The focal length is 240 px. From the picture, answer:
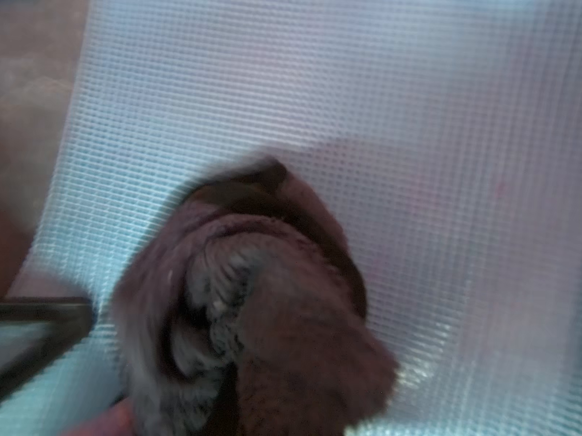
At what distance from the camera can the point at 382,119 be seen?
103 millimetres

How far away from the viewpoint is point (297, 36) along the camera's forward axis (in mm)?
107

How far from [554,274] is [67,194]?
212mm

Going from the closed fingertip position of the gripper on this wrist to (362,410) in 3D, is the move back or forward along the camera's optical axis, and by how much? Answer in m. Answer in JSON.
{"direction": "back", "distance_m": 0.042}

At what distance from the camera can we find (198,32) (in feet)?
0.364

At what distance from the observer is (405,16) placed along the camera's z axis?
10.4 centimetres

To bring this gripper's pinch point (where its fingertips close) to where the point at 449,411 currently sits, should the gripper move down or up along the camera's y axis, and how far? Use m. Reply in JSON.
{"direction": "down", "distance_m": 0.021}

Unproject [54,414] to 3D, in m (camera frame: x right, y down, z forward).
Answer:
(-0.119, 0.092, 0.115)

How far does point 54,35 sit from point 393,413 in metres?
0.236

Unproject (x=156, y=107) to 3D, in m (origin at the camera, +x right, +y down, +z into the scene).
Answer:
(-0.064, -0.049, 0.111)

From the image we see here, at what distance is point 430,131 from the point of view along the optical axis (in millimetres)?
102

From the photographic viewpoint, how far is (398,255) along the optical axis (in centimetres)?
10.2

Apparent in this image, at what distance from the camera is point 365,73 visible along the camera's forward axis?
0.342 ft

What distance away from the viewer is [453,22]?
0.336 ft

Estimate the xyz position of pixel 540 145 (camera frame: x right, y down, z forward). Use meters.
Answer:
(0.093, -0.026, 0.099)

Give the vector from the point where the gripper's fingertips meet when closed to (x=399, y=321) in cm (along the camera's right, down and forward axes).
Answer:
(5.0, -1.1, 0.8)

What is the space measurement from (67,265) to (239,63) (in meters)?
0.123

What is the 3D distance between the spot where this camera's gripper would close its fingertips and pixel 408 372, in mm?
55

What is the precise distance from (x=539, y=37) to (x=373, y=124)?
6.7cm

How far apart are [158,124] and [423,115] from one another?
116 mm

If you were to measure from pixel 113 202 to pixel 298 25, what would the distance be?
11.4 centimetres

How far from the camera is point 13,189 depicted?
0.391 ft
